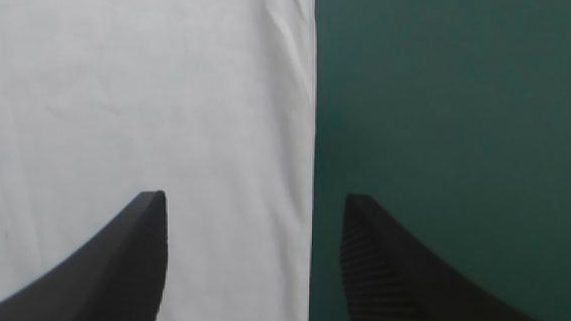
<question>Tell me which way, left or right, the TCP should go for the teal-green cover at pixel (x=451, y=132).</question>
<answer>Right for the teal-green cover at pixel (x=451, y=132).</answer>
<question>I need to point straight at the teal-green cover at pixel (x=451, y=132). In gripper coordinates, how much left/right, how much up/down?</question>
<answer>Go 97 millimeters to the right and 29 millimeters down.</answer>
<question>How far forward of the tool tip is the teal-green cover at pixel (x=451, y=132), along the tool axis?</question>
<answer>Looks like 119 millimeters.</answer>
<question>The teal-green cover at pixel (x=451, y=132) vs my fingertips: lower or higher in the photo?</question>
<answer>The teal-green cover at pixel (x=451, y=132) is higher in the photo.</answer>
